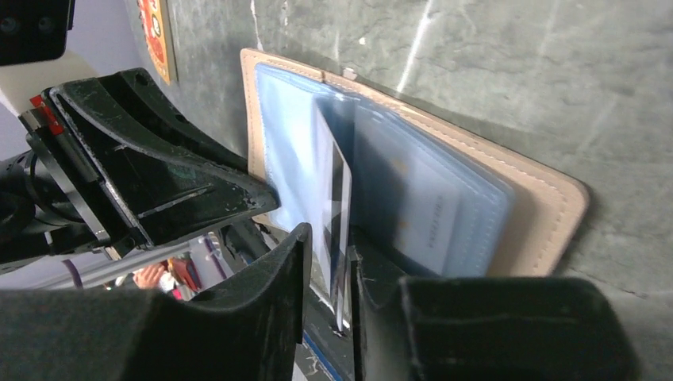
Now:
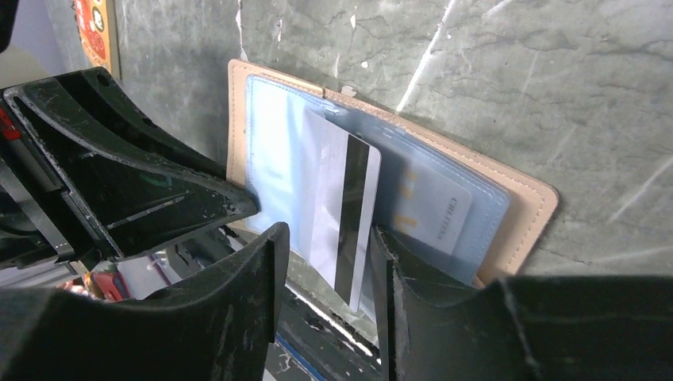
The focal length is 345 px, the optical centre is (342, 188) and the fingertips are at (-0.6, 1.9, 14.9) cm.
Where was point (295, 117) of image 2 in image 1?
[300, 106]
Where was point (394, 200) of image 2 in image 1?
[391, 198]
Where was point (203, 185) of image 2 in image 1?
[223, 178]
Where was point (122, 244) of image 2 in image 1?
[152, 232]
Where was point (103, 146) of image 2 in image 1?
[131, 139]
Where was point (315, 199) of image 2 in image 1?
[320, 196]
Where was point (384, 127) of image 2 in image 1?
[376, 112]
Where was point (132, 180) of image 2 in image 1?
[161, 172]
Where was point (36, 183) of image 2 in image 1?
[78, 174]
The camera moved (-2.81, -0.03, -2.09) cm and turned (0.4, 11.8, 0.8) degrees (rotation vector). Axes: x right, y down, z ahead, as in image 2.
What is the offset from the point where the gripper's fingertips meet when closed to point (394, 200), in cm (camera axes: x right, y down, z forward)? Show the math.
Match in image 1: (391, 198)
Lens distortion: small
Corrected for the turn = (391, 198) rotated by (-0.4, -11.8, -0.8) degrees = (320, 200)
Parallax in x = 320 - 394 = -74 px
Pixels from centre = 320 - 342 = -22 px
Depth = (focal length × move right - pixels from centre × move ahead) / parallax = (345 × (-2.81) - (-22) × (-2.09)) / (-74) = (-969.45 - 45.98) / (-74) = -1015.43 / (-74) = 13.7 cm
Right of the camera = (x - centre x) × depth / focal length = (394 - 342) × 13.7 / 345 = 2.1 cm
Down from the camera = (y - centre y) × depth / focal length = (200 - 188) × 13.7 / 345 = 0.5 cm
From the fingertips = (right, down, depth) - fingertips = (2.1, 0.5, 13.7) - (-0.6, 1.9, 14.9) = (2.7, -1.4, -1.2) cm
Between the fingers? maybe
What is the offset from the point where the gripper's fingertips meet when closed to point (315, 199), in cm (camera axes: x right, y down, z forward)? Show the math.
Match in image 1: (320, 196)
Lens distortion: small
Corrected for the turn = (320, 196) rotated by (-0.4, -11.8, -0.8) degrees = (247, 200)
Parallax in x = 247 - 315 = -68 px
Pixels from centre = 247 - 342 = -95 px
Depth = (focal length × move right - pixels from centre × move ahead) / parallax = (345 × (-2.81) - (-95) × (-2.09)) / (-68) = (-969.45 - 198.55) / (-68) = -1168 / (-68) = 17.2 cm
Right of the camera = (x - centre x) × depth / focal length = (315 - 342) × 17.2 / 345 = -1.3 cm
Down from the camera = (y - centre y) × depth / focal length = (199 - 188) × 17.2 / 345 = 0.5 cm
From the fingertips = (right, down, depth) - fingertips = (-1.3, 0.5, 17.2) - (-0.6, 1.9, 14.9) = (-0.7, -1.4, 2.3) cm
Between the fingers? no
